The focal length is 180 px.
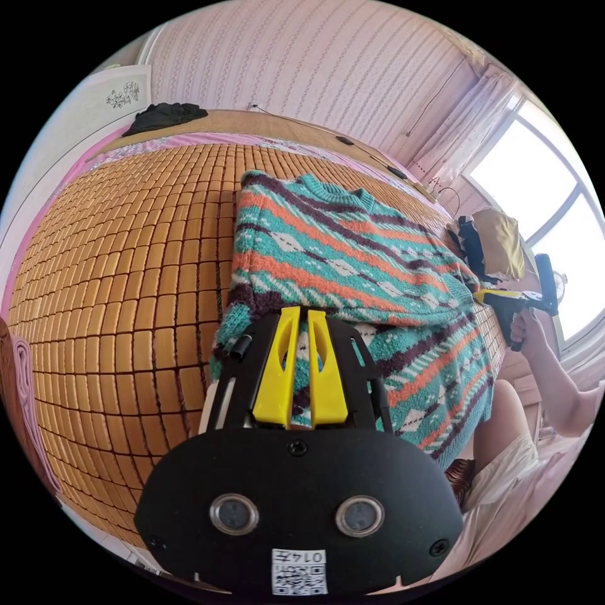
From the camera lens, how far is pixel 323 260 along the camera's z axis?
238mm

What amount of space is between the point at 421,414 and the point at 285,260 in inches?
11.03

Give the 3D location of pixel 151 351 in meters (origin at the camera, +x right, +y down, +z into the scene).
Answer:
(-0.162, 0.045, 0.143)

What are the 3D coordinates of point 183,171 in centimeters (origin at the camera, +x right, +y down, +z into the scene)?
(-28.5, -32.2, 28.1)

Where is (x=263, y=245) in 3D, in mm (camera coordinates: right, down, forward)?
(-49, -74, 196)

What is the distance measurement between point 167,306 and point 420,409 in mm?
352

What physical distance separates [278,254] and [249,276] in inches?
1.94

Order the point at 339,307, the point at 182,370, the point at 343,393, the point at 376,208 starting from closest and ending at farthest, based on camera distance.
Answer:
the point at 343,393 < the point at 182,370 < the point at 339,307 < the point at 376,208

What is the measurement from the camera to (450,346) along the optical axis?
0.884ft

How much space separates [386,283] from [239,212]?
24.6 cm

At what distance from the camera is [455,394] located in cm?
22.7

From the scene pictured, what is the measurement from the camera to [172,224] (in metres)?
0.213

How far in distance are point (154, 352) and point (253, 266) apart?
14.2 cm

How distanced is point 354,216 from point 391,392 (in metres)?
0.327

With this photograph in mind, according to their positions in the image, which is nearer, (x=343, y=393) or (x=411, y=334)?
(x=343, y=393)

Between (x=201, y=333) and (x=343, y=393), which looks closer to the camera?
(x=343, y=393)

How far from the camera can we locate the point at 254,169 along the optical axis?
1.173 ft

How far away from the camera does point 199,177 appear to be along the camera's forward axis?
0.284m

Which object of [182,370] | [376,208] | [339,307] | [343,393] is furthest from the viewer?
[376,208]

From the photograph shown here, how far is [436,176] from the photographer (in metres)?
1.295

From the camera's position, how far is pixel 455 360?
0.850ft

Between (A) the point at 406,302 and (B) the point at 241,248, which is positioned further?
(A) the point at 406,302

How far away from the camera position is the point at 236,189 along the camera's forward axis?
29.5cm
